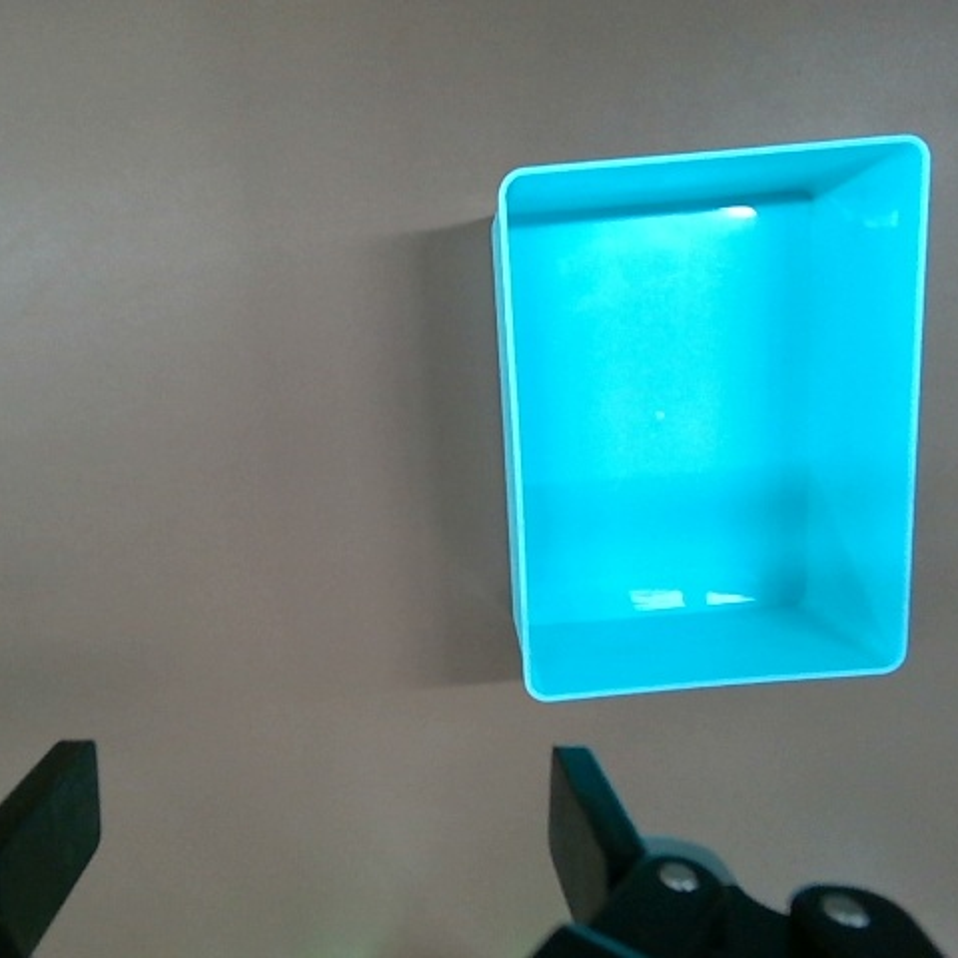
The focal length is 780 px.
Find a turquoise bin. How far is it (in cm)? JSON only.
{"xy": [711, 310], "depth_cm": 53.9}
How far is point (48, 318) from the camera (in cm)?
54.3
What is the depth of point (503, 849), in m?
0.62
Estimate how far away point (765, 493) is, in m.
0.56
